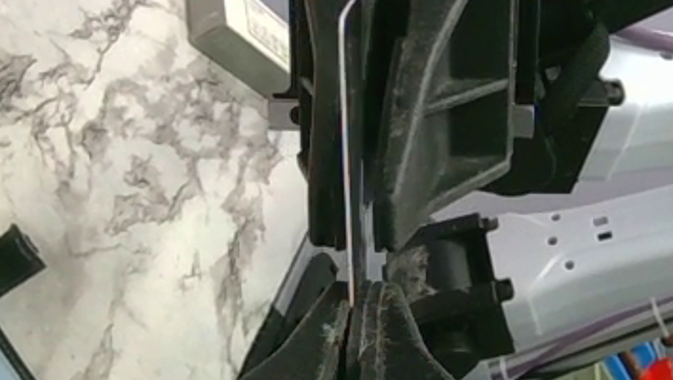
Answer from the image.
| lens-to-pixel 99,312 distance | 16 inches |
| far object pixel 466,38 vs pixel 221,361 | Pixel 221,361 |
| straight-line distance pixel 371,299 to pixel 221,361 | 14 inches |
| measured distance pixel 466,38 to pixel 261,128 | 17 inches |
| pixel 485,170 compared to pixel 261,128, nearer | Pixel 485,170 |
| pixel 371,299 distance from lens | 5 inches |
